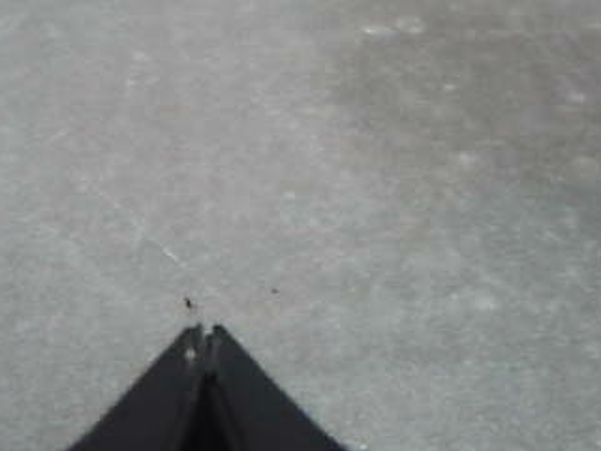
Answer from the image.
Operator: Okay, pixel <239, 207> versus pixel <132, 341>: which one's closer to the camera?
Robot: Pixel <132, 341>
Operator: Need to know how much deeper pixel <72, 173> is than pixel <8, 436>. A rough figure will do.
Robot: Approximately 0.09 m
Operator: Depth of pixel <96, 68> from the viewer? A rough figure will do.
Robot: Approximately 0.37 m
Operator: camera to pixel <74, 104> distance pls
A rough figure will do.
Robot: Approximately 0.34 m
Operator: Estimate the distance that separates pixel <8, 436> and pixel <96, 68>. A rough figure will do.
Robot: Approximately 0.19 m
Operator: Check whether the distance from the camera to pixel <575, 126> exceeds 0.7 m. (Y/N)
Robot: N
